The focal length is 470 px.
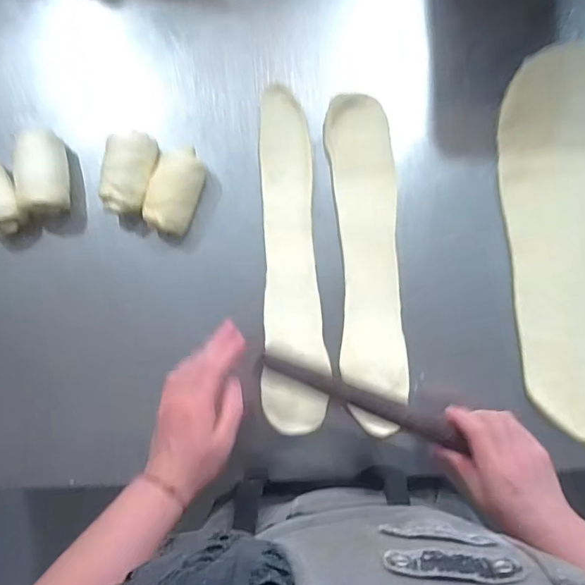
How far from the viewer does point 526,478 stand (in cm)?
43.5

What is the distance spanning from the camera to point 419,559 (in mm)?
237

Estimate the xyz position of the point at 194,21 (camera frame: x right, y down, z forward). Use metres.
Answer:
(-0.121, -0.337, 0.592)

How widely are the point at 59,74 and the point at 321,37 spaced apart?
326 mm

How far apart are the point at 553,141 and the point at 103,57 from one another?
1.831ft

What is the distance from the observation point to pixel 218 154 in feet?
1.88

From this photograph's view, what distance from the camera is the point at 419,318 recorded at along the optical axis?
56.4cm

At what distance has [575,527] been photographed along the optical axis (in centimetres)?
41.6

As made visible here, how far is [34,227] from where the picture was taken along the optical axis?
0.57 metres

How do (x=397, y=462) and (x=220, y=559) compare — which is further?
(x=397, y=462)

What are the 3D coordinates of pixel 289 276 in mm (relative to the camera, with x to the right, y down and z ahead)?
(-4, -19, 563)

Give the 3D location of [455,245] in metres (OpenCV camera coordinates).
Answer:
(0.195, -0.056, 0.567)

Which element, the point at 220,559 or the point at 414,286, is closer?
the point at 220,559

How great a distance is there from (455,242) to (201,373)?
1.104ft

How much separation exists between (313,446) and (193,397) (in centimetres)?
21.0

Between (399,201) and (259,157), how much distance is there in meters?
0.18

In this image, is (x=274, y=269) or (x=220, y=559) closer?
(x=220, y=559)

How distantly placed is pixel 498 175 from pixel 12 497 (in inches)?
60.42

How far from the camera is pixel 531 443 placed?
1.494ft

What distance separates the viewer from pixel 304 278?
564 mm

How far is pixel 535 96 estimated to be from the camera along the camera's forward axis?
572 millimetres
